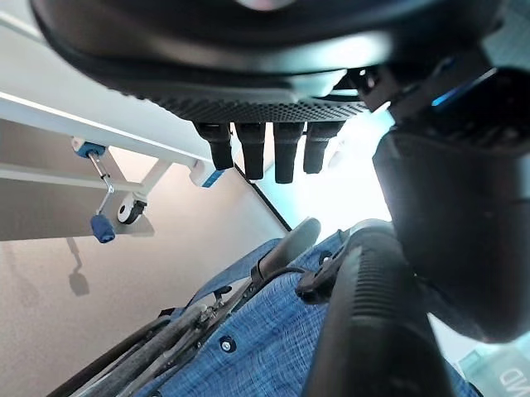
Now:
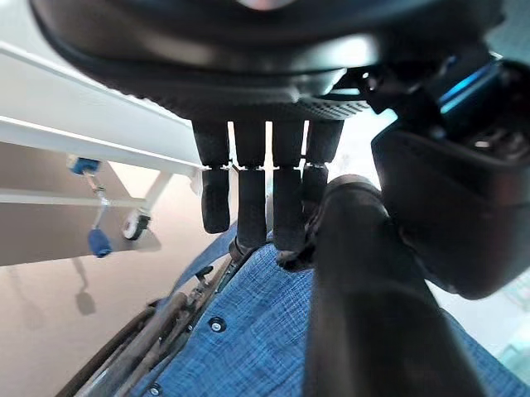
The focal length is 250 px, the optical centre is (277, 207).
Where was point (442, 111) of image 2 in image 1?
moved
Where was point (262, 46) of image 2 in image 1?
on the gripper
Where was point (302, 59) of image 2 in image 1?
on the gripper
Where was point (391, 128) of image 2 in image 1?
on the gripper
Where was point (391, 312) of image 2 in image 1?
on the gripper
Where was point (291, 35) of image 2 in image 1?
on the gripper
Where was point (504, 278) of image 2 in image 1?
on the gripper
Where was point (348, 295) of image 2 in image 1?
on the gripper
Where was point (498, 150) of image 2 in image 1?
on the gripper
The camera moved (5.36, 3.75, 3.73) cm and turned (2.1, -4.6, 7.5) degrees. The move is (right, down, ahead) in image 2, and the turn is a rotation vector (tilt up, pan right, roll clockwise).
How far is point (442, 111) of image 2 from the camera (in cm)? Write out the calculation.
Match in image 1: it moved, so can't triangulate
Estimated depth ≈ 5.7 cm
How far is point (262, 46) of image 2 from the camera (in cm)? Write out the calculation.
Match in image 1: it moves with the camera, so can't triangulate
Estimated depth ≈ 4.6 cm
